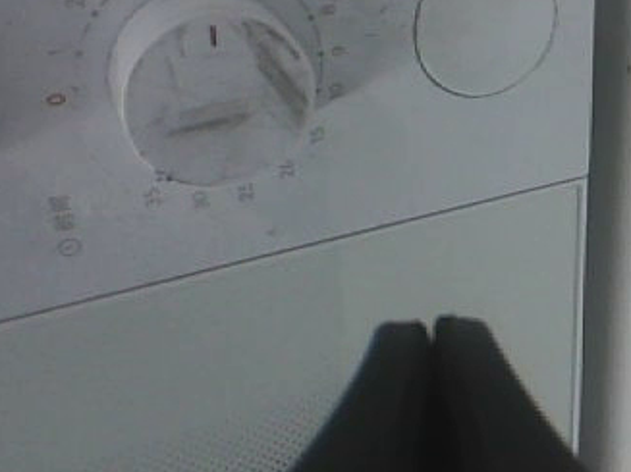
Of pixel [236, 444] and pixel [437, 52], which has the smaller depth? Reply in plain English.
Pixel [437, 52], by the look of it.
what is distance of pixel [0, 459] to the camera
Reply in plain English.
Roughly 9.0 inches.
I want to know how far pixel [18, 307] is from the camera. Reply in plain English.
I'd estimate 8.3 inches.
What's the distance from my viewpoint to pixel [300, 351]? Reply in plain English.
It's roughly 9.5 inches from the lens.
what depth is pixel [456, 172] at
Reply in plain English.
Roughly 9.0 inches.
Estimate, in the real 3D scene, the distance from pixel [300, 351] to pixel [456, 172]. Reply in plain English.
roughly 2.3 inches
